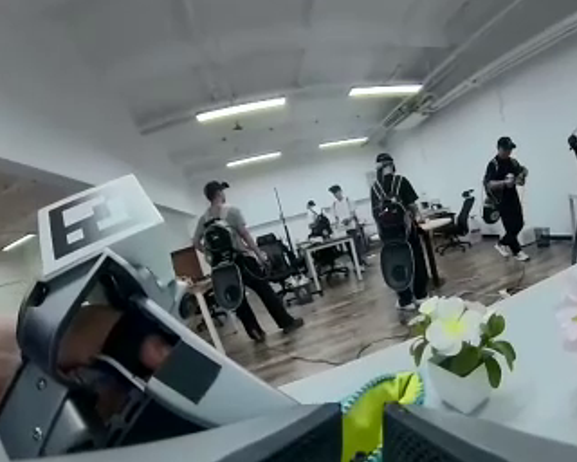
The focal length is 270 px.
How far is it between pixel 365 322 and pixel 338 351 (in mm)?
561

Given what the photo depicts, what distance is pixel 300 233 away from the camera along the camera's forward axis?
5403 millimetres

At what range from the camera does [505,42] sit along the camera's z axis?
8.829ft

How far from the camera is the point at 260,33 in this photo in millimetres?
3159

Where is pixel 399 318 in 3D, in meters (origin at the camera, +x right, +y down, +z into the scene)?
(1.009, 0.809, 2.287)

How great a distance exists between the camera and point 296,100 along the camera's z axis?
15.527 ft

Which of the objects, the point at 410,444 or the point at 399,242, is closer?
the point at 410,444

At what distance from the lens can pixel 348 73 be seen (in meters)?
4.180

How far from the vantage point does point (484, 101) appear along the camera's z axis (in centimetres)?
364.0

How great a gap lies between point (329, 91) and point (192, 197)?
351.7 centimetres

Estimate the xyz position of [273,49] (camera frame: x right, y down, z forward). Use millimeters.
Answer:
(-301, -2418, 3480)

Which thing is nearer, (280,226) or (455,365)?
(455,365)

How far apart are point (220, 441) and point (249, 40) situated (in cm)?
404.7

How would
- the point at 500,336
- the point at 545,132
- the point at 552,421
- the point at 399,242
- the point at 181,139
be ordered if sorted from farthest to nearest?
the point at 181,139
the point at 545,132
the point at 399,242
the point at 500,336
the point at 552,421

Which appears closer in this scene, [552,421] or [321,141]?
[552,421]

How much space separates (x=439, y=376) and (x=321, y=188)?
5412mm

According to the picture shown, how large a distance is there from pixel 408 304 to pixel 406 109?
4104mm

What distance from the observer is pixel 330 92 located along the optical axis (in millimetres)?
4616

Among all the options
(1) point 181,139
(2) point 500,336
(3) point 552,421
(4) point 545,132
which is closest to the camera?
(3) point 552,421

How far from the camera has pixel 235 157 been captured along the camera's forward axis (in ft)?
19.178

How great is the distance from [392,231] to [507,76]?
3376 mm

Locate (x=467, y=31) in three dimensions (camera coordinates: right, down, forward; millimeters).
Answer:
(2410, -3109, 3094)

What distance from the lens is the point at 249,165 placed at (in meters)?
5.858
